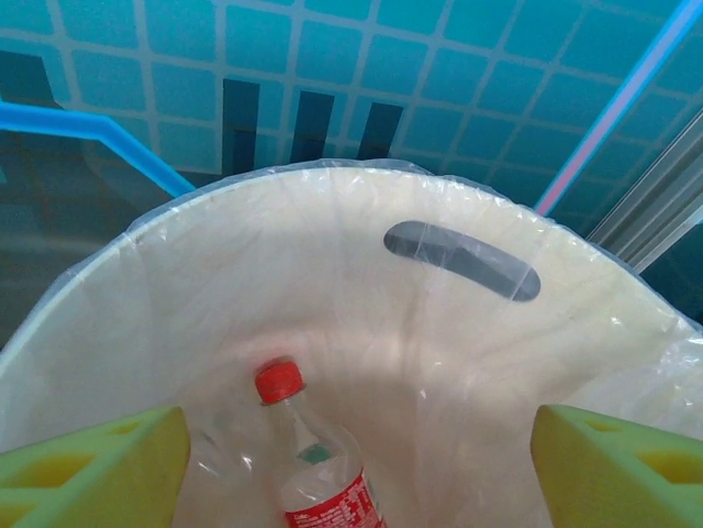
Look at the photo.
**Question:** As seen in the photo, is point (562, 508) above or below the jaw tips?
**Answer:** below

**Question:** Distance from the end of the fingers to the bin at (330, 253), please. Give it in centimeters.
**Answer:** 13.9

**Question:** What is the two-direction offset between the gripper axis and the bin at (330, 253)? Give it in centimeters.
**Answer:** 1.4 left and 2.0 down

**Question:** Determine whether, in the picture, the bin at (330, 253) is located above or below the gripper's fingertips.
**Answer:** above

